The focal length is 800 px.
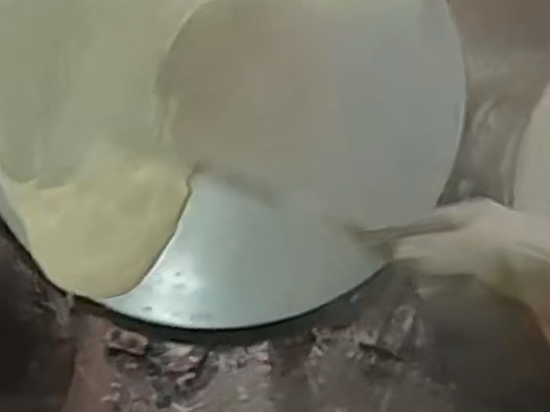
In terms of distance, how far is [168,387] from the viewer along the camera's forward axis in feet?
4.558

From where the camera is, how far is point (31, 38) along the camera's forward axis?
63.4 centimetres

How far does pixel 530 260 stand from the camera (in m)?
0.502

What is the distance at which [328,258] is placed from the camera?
0.594m

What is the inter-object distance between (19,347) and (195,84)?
1.405ft

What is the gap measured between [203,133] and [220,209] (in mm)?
61

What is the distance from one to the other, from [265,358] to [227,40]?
2.798ft

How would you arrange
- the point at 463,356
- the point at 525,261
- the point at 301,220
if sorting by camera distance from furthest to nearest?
1. the point at 463,356
2. the point at 301,220
3. the point at 525,261

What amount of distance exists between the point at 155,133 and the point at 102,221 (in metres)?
0.079

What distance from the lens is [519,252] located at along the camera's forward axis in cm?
50.5

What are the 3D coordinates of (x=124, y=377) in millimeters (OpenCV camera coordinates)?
(-262, 296, 1390)

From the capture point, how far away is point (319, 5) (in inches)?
25.43

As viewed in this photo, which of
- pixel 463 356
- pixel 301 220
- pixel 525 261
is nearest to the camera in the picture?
pixel 525 261

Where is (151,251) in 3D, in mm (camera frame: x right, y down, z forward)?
(-94, 34, 607)

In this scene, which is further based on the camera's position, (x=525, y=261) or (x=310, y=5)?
(x=310, y=5)

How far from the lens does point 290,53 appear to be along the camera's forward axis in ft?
2.079

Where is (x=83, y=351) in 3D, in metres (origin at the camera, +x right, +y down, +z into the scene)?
(-0.333, 0.251, 1.390)

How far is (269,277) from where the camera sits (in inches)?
23.59

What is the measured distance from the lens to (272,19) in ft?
2.098

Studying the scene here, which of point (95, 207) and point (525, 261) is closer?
point (525, 261)

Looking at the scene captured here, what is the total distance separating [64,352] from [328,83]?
2.030 feet

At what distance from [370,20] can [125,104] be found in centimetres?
20.8
